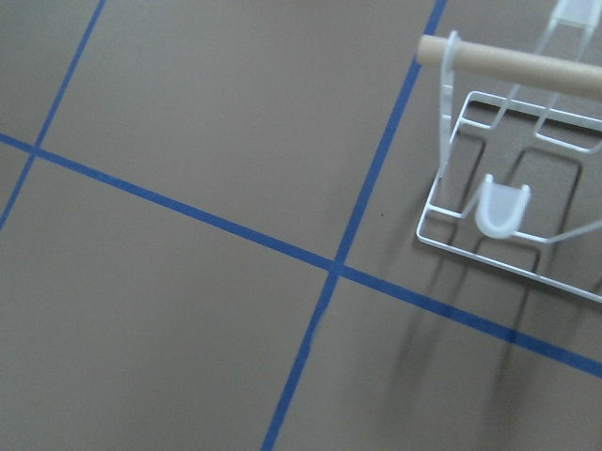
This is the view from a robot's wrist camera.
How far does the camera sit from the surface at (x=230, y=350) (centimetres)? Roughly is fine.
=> Maybe 39 cm.
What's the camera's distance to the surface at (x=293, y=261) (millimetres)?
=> Around 388 mm.
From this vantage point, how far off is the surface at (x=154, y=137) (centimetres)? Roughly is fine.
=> Depth: 46 cm.
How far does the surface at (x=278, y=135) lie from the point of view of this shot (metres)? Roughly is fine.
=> Roughly 0.42 m.
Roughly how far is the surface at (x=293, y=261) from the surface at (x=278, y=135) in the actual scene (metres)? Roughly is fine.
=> Looks like 0.12 m.
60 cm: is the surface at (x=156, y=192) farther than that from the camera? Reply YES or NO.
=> NO
